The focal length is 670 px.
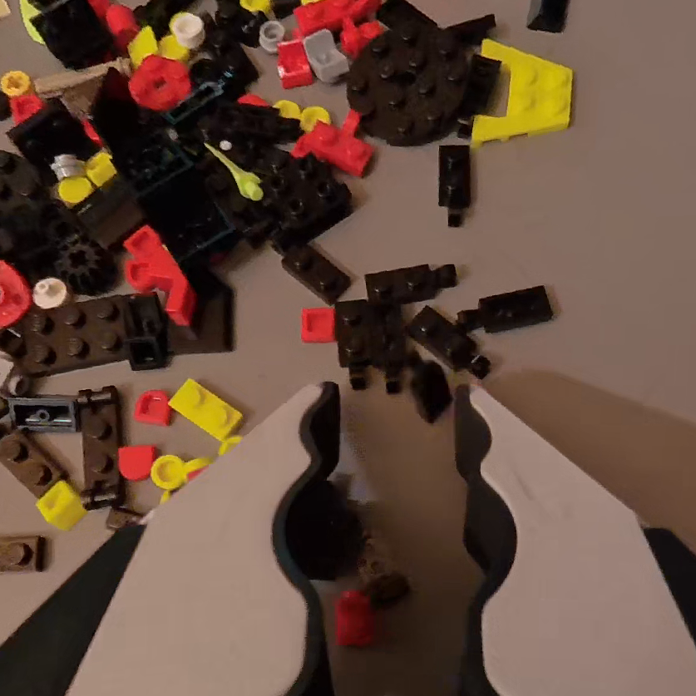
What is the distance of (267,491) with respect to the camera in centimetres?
10.1

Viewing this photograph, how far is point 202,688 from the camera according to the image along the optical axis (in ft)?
0.224

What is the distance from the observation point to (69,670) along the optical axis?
7.2 centimetres

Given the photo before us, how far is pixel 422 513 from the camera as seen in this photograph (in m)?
0.147

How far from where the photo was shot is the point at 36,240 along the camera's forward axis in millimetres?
178

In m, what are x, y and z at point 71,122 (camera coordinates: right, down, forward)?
(-0.069, -0.053, 0.190)

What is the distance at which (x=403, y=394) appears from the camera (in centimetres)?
15.8

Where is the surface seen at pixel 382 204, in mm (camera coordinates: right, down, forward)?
(10, -34, 180)

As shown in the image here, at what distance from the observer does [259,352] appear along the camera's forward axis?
0.167 m

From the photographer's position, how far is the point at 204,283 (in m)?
0.173

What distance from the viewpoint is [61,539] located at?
0.503 ft

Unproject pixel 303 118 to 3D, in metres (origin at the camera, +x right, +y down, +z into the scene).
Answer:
(-0.010, -0.056, 0.189)
